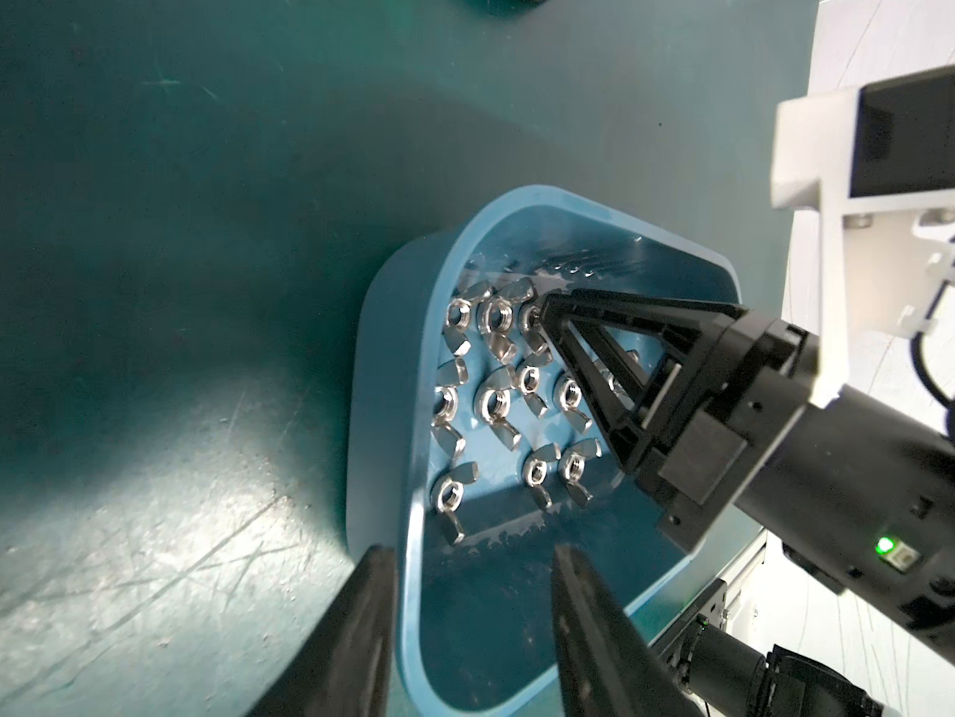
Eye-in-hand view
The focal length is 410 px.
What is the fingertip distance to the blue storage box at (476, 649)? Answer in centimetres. 7.6
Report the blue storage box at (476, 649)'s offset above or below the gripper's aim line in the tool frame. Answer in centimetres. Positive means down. 7.2
